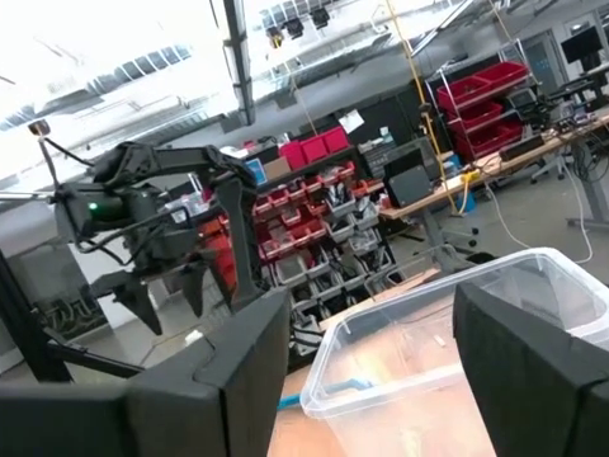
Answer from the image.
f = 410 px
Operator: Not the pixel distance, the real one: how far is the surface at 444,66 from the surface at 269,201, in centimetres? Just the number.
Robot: 354.7
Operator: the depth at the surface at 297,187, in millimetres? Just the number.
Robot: 2377
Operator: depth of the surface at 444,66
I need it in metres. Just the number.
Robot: 4.800
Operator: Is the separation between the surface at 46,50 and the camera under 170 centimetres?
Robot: no
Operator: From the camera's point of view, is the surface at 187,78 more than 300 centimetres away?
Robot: yes
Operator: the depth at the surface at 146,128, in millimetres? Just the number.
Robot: 4789
